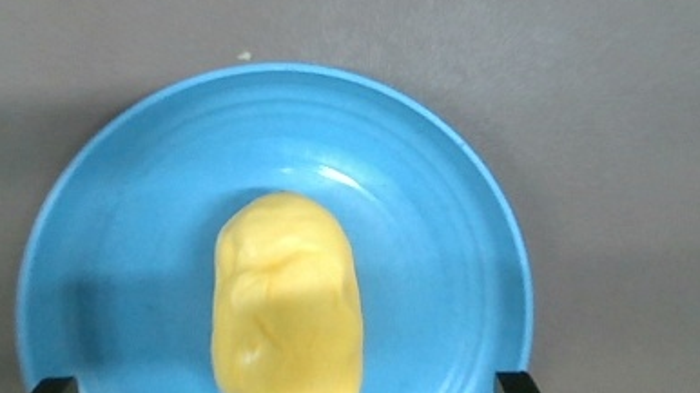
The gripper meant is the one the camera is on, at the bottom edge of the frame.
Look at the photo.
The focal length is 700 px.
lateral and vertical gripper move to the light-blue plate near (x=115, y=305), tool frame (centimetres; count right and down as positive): -7, 2
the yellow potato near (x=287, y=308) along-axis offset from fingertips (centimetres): 7
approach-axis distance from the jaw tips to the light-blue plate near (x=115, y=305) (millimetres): 112
